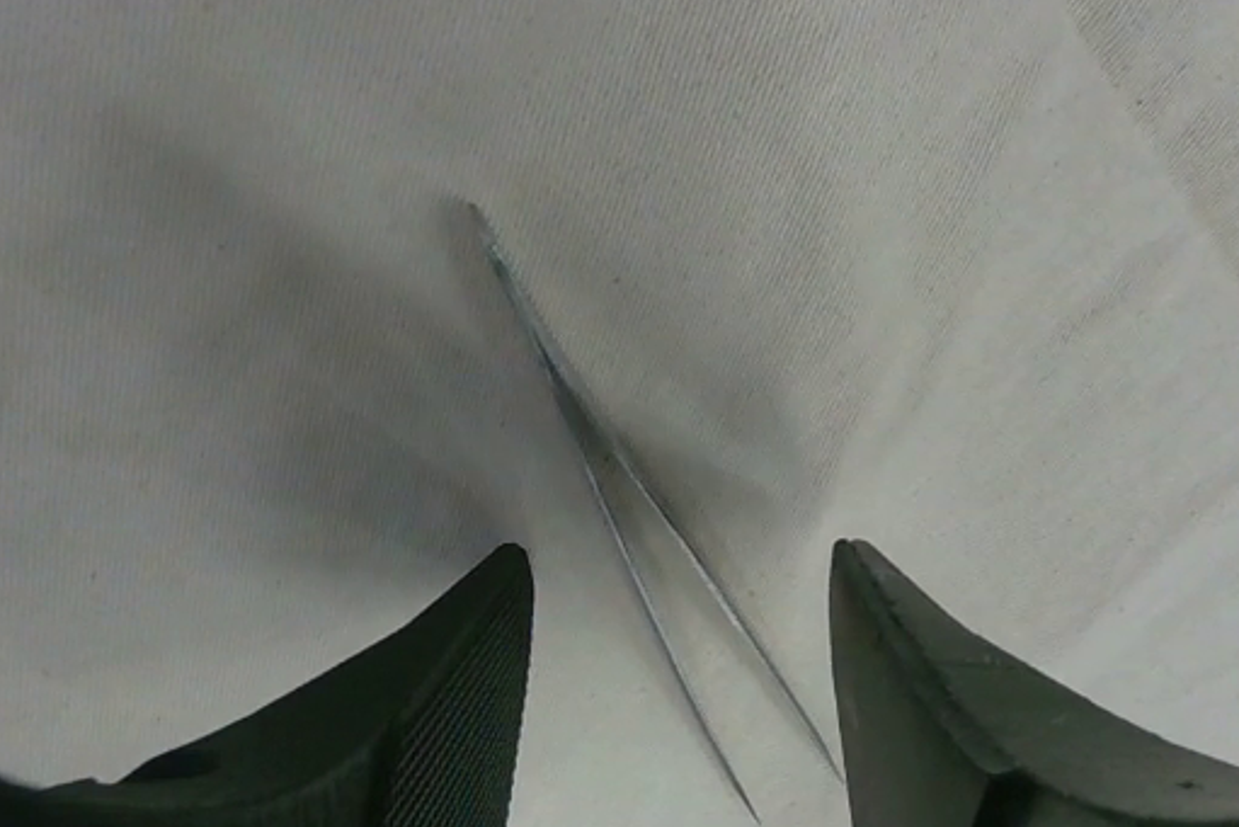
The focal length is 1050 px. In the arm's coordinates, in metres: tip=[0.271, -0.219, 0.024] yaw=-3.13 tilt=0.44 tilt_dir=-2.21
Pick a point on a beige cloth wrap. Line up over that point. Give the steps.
Beige cloth wrap: at (122, 144)
Spot straight below the gripper: (668, 539)
Error right in the picture ≈ -0.058 m
Error up in the picture ≈ 0.064 m
Picture right, in the arm's axes = (cos(yaw), sin(yaw)) = (cos(-3.13), sin(-3.13)) = (-1.000, -0.012)
Picture up, in the arm's axes = (-sin(yaw), cos(yaw)) = (0.012, -1.000)
Move = error right * picture right + error up * picture up = -0.058 * (-1.000, -0.012) + 0.064 * (0.012, -1.000) = (0.059, -0.063) m
Goal = tip + move = (0.271, -0.219) + (0.059, -0.063) = (0.330, -0.282) m
Distance to move = sqrt(0.059^2 + (-0.063)^2) = 0.086 m
Lined up already (within 0.02 m)? 0.086 >= 0.02, so no
